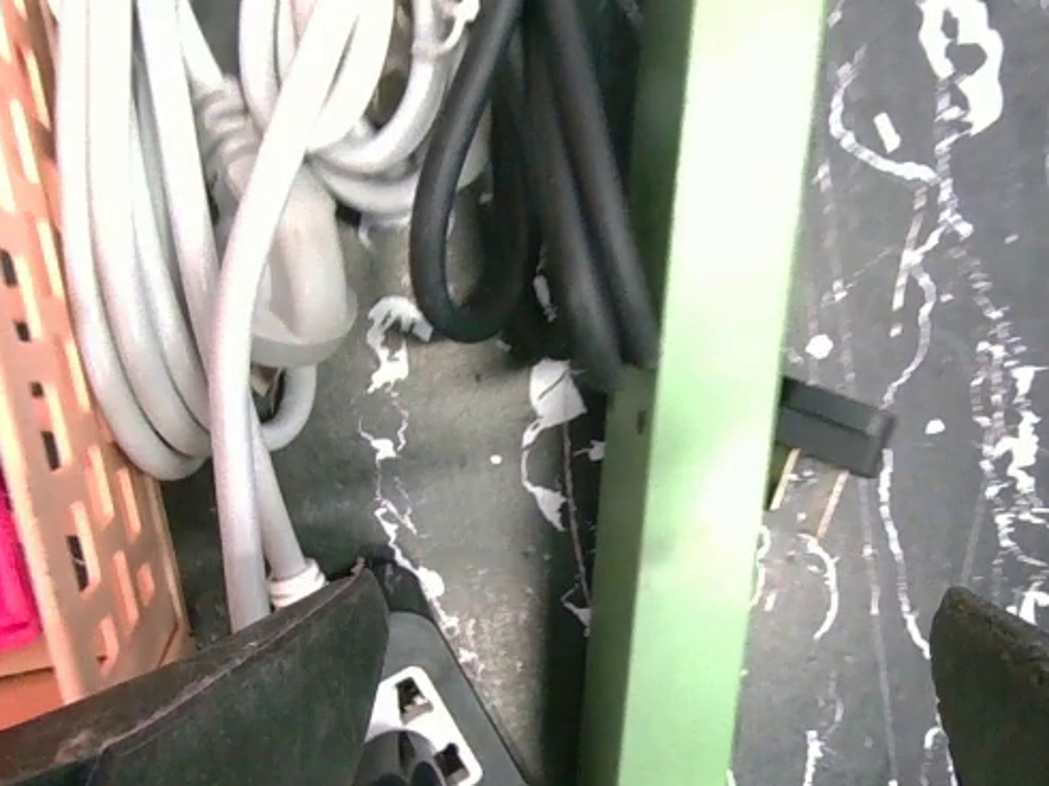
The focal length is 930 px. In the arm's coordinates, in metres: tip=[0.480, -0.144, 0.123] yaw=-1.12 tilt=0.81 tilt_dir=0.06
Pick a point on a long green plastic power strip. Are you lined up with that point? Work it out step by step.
Long green plastic power strip: pixel (736, 13)
Spot straight below the gripper: (511, 497)
Offset right in the image ≈ 0.033 m
Offset up in the image ≈ 0.105 m
Image right, in the arm's axes = (cos(yaw), sin(yaw)) = (cos(-1.12), sin(-1.12)) = (0.436, -0.900)
Image up, in the arm's axes = (-sin(yaw), cos(yaw)) = (0.900, 0.436)
Move = offset right × image right + offset up × image up = 0.033 × (0.436, -0.900) + 0.105 × (0.900, 0.436) = (0.109, 0.016) m
Target = tip + move = (0.480, -0.144) + (0.109, 0.016) = (0.589, -0.128) m
Distance to move = √(0.109² + 0.016²) = 0.110 m
Lined up (within 0.02 m)? 0.110 ≥ 0.02, so no
